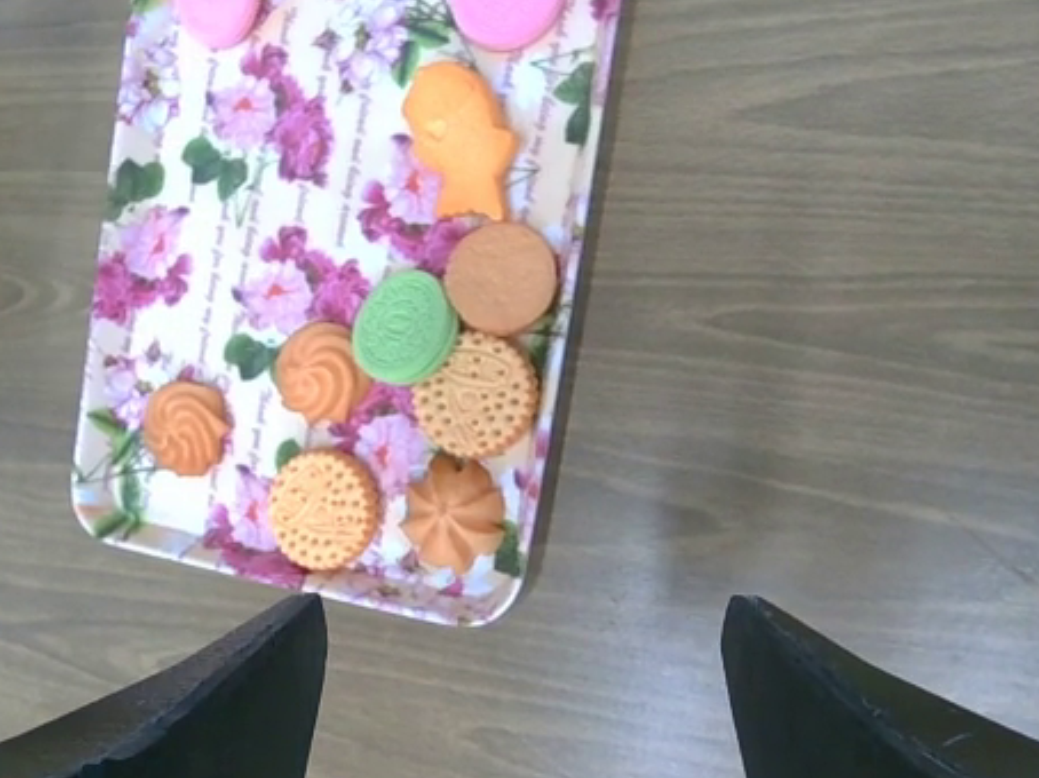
- What would you say the width of the cookies is? (in centimeters) Roughly is fine.
- Width-wise, the cookies comes in at 4cm.
- What's the distance from my viewpoint to the cookies? (in centimeters) Roughly is fine.
- The camera's distance to the cookies comes out to 33cm.
